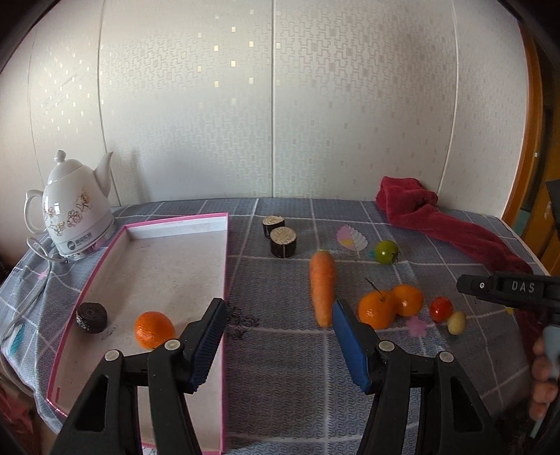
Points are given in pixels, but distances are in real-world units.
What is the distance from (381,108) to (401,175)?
0.149 m

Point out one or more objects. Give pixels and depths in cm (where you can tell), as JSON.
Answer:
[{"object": "white kettle", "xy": [74, 218]}, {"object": "dark round roll", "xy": [91, 317]}, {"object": "desk", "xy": [287, 380], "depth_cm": 14.6}, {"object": "pink-edged tray", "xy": [226, 267]}]

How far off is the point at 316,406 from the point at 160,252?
277mm

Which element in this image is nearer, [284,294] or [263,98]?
[284,294]

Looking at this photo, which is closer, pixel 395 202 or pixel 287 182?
pixel 395 202

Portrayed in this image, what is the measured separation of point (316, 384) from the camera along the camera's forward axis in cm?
14.2

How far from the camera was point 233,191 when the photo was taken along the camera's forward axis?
1.425 feet

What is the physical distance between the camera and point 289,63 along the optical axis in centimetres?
29.9

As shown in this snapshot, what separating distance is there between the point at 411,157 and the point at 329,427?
18.53 inches

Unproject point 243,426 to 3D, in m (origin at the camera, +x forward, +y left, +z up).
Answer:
(0.110, 0.028, -0.147)

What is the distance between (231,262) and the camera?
26.9 cm

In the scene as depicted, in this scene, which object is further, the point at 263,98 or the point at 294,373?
the point at 263,98

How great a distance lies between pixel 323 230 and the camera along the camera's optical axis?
1.093ft

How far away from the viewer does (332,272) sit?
224mm

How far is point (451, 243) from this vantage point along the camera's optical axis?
294mm

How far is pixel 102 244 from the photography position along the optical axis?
300mm

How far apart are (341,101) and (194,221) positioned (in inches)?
12.84

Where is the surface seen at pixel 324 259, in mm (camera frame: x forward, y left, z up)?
(235, -49, -35)
